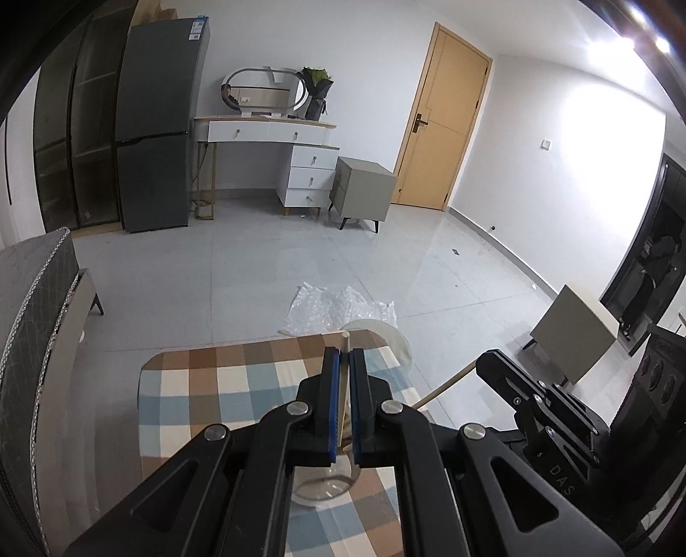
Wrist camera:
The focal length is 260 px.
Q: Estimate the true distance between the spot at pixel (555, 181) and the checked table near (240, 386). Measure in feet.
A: The distance is about 9 feet.
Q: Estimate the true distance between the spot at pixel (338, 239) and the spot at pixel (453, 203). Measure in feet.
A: The distance is about 6 feet.
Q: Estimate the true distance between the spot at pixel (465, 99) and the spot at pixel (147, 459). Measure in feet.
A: The distance is about 11 feet.
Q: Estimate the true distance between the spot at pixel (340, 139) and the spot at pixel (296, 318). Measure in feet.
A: The distance is about 6 feet.
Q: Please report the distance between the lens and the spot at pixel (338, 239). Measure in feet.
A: About 6 feet from the camera.
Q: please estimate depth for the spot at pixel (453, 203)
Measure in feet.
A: It's 10 feet away.
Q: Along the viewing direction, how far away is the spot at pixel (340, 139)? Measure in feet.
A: Its depth is about 7 feet.
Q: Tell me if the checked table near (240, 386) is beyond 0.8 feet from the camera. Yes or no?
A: Yes.
